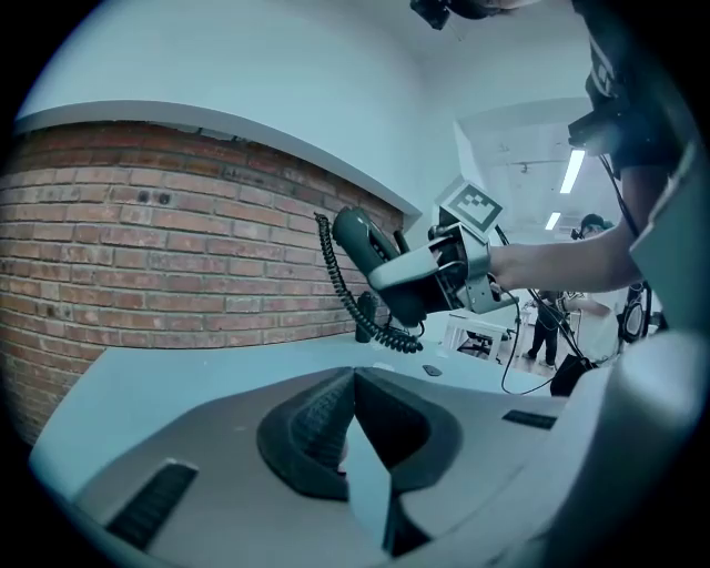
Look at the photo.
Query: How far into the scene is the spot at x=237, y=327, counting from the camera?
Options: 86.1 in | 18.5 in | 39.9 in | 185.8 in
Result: 18.5 in
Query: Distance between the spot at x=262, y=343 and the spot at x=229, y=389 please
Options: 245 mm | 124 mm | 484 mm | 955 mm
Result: 245 mm
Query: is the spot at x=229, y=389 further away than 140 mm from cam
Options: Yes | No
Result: Yes
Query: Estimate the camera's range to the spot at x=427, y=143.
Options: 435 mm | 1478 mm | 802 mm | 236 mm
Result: 802 mm
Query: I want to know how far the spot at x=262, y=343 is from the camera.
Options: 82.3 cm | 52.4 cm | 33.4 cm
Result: 52.4 cm
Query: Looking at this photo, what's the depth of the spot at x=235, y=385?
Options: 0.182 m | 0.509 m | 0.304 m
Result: 0.304 m
